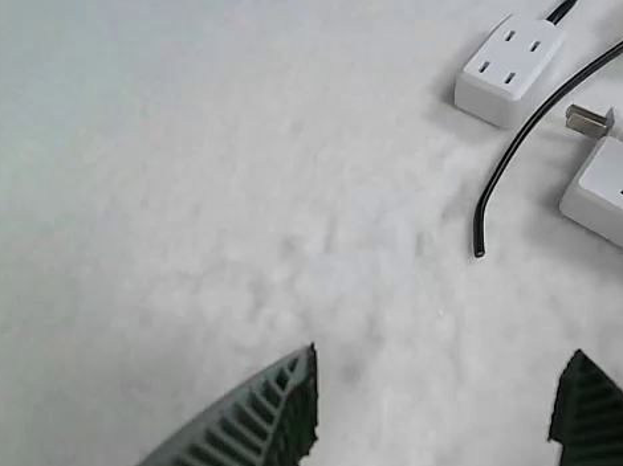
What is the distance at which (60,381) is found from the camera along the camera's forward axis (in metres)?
0.219

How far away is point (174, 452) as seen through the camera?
90 millimetres

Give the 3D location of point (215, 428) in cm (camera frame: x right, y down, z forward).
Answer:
(-1.5, 3.1, 9.5)

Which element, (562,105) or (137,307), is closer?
(137,307)

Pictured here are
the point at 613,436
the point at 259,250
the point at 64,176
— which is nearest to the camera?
the point at 613,436

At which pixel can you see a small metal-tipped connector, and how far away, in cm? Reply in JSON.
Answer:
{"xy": [603, 127], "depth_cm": 23.2}

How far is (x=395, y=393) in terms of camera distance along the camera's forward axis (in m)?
0.201

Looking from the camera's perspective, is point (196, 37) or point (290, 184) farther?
point (196, 37)

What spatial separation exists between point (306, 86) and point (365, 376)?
13.9 cm

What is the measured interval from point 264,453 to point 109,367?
142mm

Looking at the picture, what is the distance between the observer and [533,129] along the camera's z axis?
0.821 feet

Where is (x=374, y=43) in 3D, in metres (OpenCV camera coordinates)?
(0.030, -0.090, 0.287)

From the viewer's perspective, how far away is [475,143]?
0.250 meters

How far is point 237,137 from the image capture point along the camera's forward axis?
267mm

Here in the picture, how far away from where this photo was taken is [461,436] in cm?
19.1

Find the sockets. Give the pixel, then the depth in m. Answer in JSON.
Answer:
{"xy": [510, 66], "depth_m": 0.244}

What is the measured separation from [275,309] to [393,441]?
0.064 meters

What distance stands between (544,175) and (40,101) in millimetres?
230

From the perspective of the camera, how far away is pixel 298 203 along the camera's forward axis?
246 millimetres
